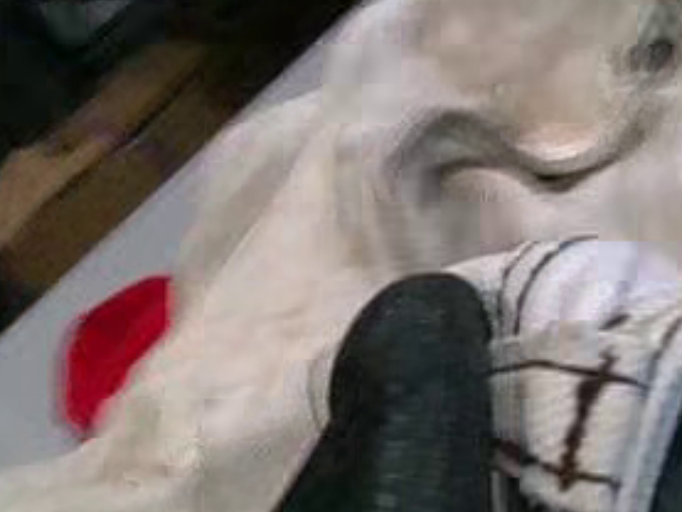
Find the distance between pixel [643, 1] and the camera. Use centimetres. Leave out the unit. 20.9
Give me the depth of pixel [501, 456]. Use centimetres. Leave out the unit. 7.6
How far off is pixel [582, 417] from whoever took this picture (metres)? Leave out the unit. 0.069
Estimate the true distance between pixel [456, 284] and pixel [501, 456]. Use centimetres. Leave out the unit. 1.6
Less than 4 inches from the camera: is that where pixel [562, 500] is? Yes
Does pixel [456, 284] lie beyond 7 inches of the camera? No
